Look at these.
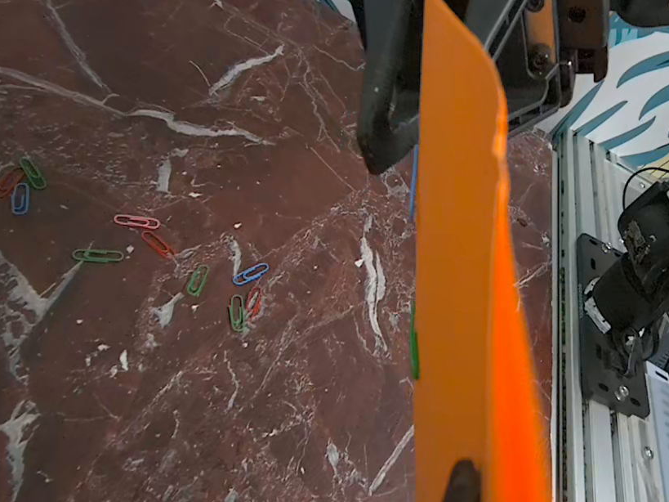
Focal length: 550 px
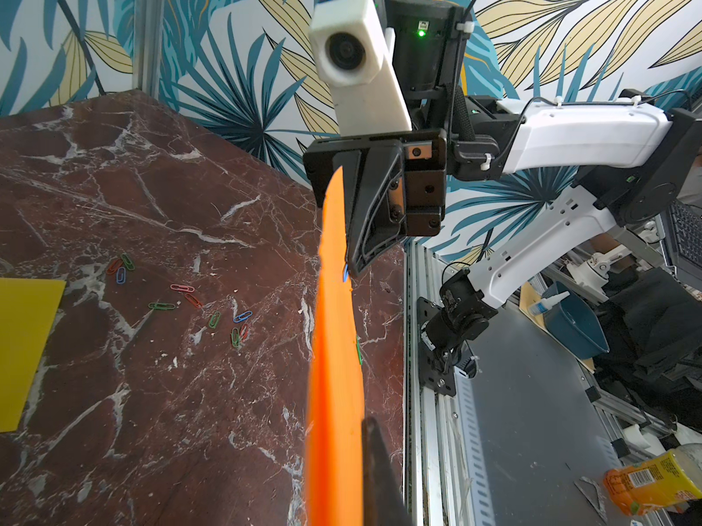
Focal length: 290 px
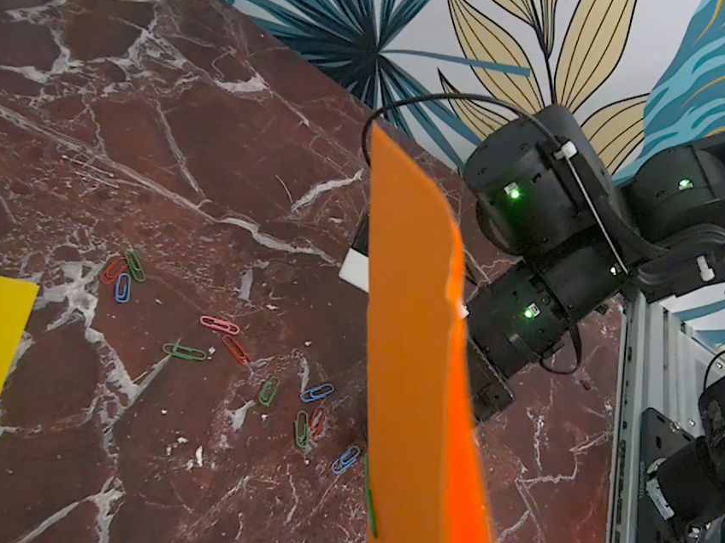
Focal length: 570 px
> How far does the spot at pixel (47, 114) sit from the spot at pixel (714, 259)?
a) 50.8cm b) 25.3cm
a) 50.8cm
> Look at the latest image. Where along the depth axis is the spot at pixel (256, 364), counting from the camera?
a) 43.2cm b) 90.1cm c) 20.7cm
a) 43.2cm
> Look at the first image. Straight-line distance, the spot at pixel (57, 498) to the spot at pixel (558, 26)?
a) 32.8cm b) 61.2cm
a) 32.8cm
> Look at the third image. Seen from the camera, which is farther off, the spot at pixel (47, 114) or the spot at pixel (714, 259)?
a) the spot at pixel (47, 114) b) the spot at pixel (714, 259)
a) the spot at pixel (47, 114)
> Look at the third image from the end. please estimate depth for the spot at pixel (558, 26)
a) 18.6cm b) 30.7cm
a) 18.6cm
